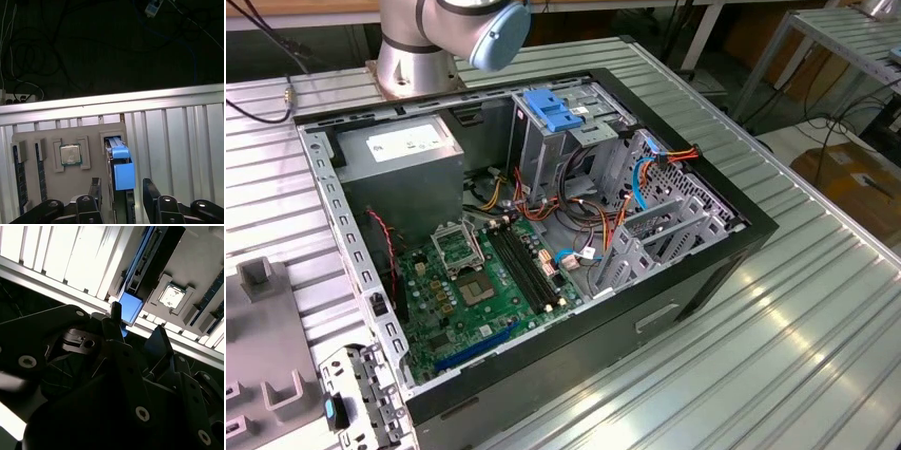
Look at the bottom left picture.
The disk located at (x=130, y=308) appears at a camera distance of 17.8 cm.
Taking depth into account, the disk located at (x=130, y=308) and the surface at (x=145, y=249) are 5.4 cm apart.
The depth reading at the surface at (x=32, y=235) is 29.8 cm.
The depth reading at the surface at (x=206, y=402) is 10.2 cm.
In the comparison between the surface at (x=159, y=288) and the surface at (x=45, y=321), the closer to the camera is the surface at (x=45, y=321).
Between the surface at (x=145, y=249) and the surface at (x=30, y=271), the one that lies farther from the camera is the surface at (x=30, y=271).
